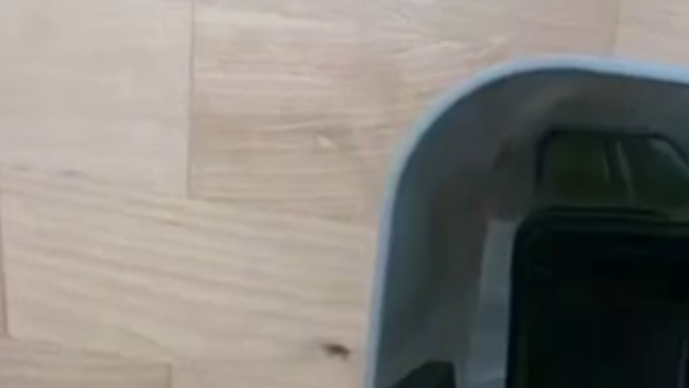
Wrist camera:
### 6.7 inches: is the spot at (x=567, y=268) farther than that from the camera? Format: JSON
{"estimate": false}

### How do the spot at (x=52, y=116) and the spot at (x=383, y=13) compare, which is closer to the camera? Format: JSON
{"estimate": "spot at (x=383, y=13)"}

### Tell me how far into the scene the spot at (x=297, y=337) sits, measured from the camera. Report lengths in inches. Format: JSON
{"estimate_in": 8.4}

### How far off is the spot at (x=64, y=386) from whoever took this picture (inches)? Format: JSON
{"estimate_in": 9.4}

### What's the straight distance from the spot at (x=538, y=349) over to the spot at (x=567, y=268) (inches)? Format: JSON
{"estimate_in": 0.5}

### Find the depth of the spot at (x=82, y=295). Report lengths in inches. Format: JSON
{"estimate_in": 9.1}

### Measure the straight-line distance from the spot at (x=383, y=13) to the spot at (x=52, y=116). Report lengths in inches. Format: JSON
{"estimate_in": 3.5}

